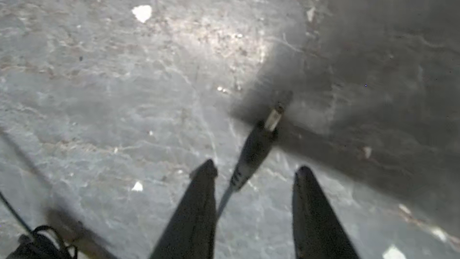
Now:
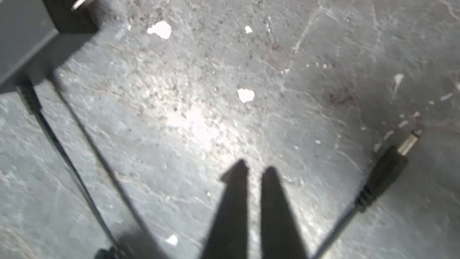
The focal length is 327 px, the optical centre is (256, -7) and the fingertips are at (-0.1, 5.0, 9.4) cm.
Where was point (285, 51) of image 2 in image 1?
out of view
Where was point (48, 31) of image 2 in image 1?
out of view
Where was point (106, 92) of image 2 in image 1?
[11, 67]
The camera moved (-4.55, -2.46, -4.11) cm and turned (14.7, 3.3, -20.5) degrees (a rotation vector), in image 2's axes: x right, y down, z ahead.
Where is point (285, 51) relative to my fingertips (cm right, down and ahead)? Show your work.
In image 1: out of view, so can't triangulate
Depth by eye ≈ 14.5 cm
Right of the camera ≈ 1.3 cm
Down from the camera ≈ 2.4 cm
Offset = (right, down, depth) - fingertips = (1.3, 2.4, 14.5) - (-0.1, 5.0, 9.4) = (1.4, -2.6, 5.1) cm
Between the fingers? no
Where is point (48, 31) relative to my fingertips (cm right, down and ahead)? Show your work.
In image 1: out of view, so can't triangulate
Depth by eye ≈ 14.9 cm
Right of the camera = (x - centre x) × depth / focal length = (48 - 256) × 14.9 / 327 = -9.5 cm
Down from the camera = (y - centre y) × depth / focal length = (31 - (-7)) × 14.9 / 327 = 1.7 cm
Offset = (right, down, depth) - fingertips = (-9.5, 1.7, 14.9) - (-0.1, 5.0, 9.4) = (-9.4, -3.3, 5.5) cm
Between the fingers? no
